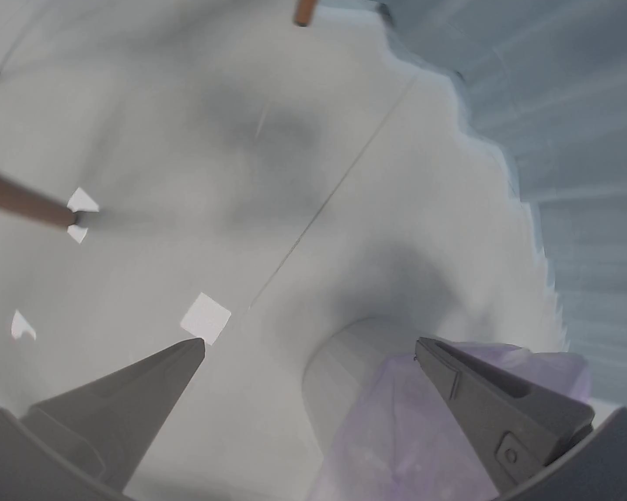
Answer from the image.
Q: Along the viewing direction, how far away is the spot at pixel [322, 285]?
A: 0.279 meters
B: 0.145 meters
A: A
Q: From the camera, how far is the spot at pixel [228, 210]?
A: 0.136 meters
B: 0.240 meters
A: B
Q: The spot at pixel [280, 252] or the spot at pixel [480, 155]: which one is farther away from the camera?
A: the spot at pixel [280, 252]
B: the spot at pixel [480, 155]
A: B
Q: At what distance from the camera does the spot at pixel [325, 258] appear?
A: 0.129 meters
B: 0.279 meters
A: B
